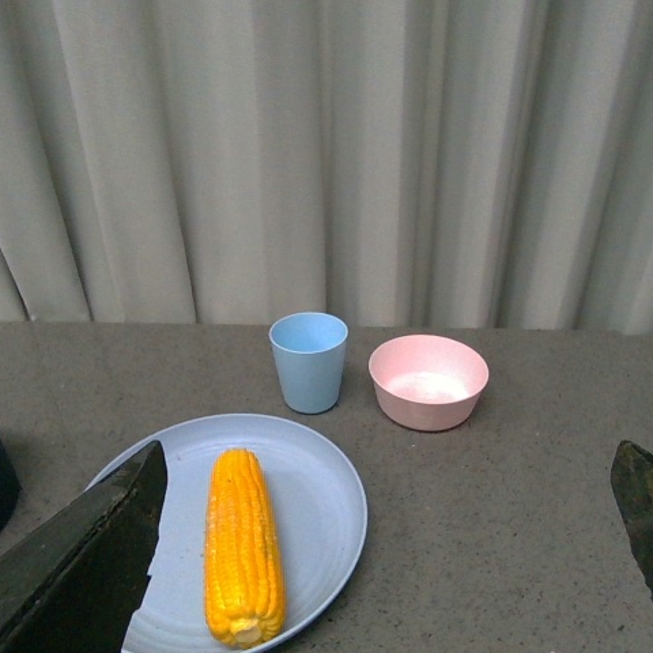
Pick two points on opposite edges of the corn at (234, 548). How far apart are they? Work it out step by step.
True size ≈ 5.0 cm
Opposite edges: (204, 548), (279, 548)
Apparent size = 279 − 204 = 75 px
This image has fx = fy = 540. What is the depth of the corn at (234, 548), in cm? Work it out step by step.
Depth = focal length × true size / apparent size = 540 × 5.0 / 75 = 36.0 cm
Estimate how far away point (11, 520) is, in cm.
44.3
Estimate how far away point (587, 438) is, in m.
0.520
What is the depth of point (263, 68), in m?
0.553
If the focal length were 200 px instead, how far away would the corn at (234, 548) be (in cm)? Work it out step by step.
Depth = focal length × true size / apparent size = 200 × 5.0 / 75 = 13.3 cm
